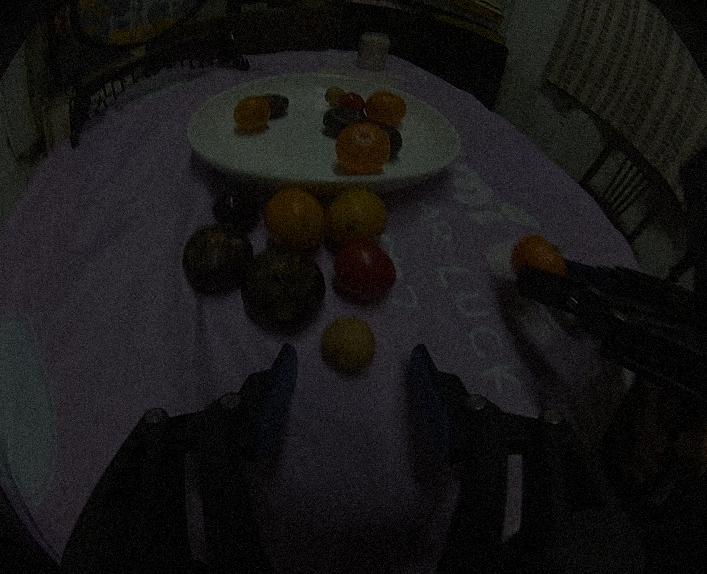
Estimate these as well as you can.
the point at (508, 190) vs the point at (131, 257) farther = The point at (508, 190)
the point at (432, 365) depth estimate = 100 millimeters
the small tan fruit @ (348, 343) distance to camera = 115 millimeters
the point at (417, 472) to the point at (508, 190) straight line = 267 millimeters
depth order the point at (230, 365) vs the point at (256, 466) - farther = The point at (230, 365)
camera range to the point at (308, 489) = 90 millimeters
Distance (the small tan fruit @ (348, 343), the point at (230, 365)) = 59 millimeters
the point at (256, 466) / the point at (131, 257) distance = 151 millimeters
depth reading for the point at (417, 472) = 100 millimeters
